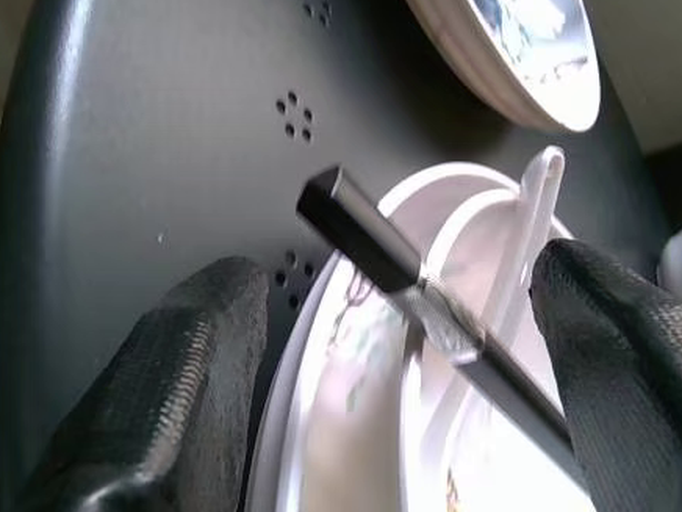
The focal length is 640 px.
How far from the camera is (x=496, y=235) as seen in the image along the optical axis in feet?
0.565

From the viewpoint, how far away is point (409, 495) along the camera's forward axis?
0.099 meters

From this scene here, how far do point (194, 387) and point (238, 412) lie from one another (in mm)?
25

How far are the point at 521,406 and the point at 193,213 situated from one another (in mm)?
81

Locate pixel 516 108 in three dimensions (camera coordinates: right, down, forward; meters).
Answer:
(0.074, -0.062, 0.262)

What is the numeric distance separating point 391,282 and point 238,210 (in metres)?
0.076

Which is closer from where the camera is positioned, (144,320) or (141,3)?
(144,320)

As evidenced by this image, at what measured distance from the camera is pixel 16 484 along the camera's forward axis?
101mm

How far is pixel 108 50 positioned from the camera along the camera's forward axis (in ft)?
0.453

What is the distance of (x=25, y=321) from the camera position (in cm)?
10.9

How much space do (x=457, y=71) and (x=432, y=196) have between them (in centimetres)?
11.0

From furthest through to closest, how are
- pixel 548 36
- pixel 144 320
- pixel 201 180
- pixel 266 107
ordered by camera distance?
1. pixel 548 36
2. pixel 266 107
3. pixel 201 180
4. pixel 144 320

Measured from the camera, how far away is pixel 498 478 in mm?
209

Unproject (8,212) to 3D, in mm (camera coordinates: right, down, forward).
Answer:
(-61, -8, 115)

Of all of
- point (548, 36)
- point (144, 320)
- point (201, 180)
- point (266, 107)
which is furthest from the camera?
point (548, 36)

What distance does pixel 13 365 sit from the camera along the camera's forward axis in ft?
0.350

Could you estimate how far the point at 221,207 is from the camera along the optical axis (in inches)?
5.97

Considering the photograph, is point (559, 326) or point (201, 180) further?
point (201, 180)

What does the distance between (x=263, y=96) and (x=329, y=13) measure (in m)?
0.057

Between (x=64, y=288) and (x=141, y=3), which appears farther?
(x=141, y=3)

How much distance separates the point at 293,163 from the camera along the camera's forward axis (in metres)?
0.178

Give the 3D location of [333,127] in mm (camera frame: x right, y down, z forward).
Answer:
(-2, -40, 198)

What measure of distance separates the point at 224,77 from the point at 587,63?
0.257m
